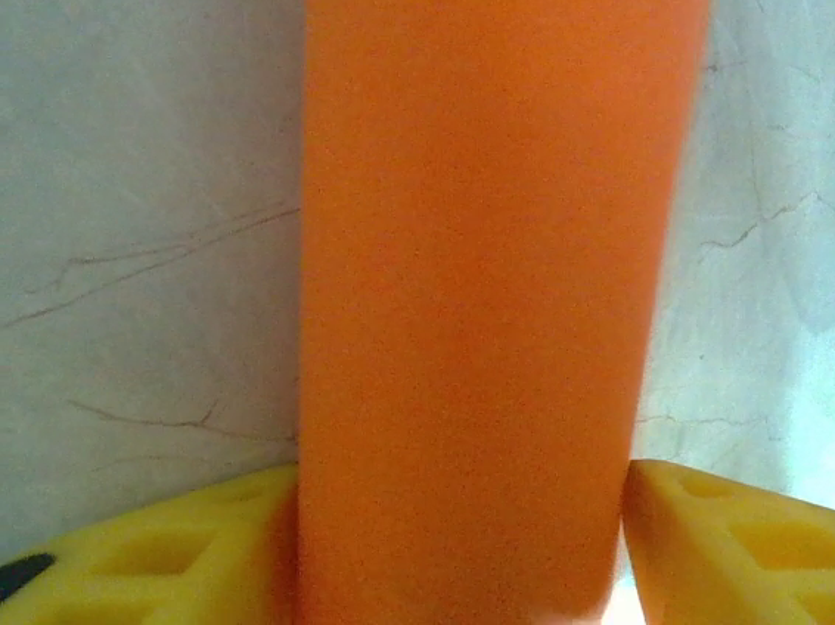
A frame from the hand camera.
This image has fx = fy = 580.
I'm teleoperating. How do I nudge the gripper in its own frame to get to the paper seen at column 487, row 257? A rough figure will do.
Right: 0 inches, up: 2 inches, back: 0 inches.
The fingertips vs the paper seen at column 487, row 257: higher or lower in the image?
Lower.
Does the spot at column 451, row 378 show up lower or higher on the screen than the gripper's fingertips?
Higher.
